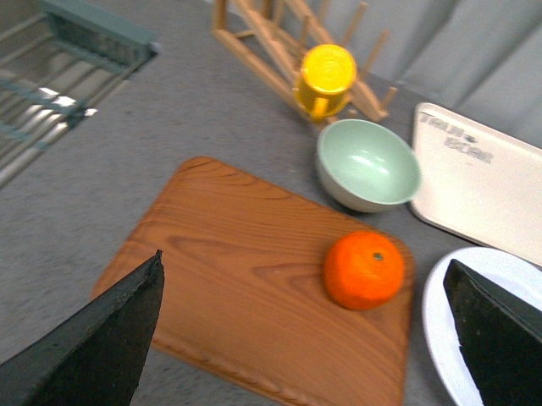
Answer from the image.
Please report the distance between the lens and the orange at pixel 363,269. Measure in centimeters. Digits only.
30.5

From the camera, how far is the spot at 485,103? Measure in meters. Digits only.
0.609

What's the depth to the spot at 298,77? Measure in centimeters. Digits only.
47.8

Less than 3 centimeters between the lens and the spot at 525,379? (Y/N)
N

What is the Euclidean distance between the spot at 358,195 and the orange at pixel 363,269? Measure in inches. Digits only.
4.1

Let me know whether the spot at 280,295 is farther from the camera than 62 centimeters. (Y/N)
N

